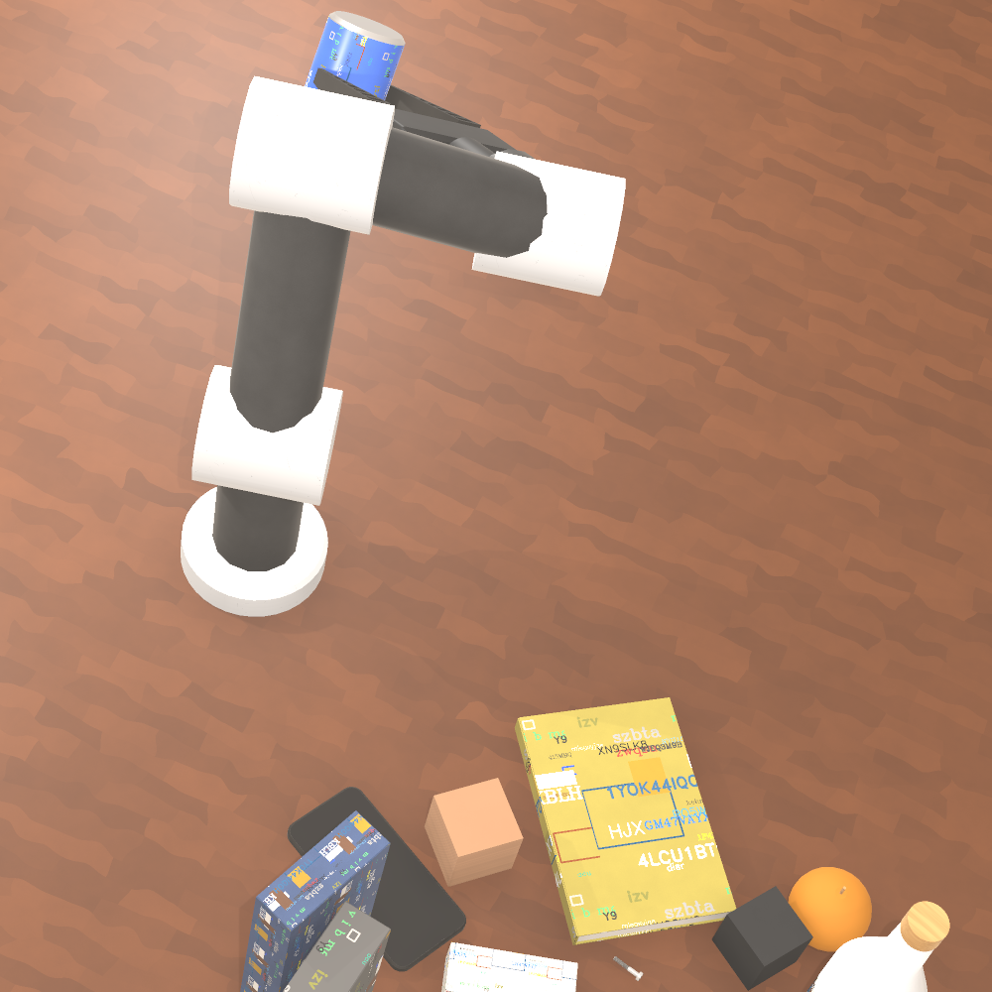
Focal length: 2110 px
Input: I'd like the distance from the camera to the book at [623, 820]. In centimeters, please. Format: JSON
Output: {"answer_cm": 178}
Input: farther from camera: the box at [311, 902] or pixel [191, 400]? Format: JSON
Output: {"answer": "pixel [191, 400]"}
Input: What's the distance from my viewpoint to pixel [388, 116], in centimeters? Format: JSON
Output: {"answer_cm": 155}
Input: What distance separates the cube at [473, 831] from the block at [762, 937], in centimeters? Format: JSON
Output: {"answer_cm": 25}
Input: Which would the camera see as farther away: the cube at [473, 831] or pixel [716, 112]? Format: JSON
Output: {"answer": "pixel [716, 112]"}
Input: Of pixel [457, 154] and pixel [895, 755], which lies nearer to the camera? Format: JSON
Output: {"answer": "pixel [457, 154]"}
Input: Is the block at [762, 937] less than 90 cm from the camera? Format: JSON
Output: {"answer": false}
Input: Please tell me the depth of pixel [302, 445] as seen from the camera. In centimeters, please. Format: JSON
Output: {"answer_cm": 169}
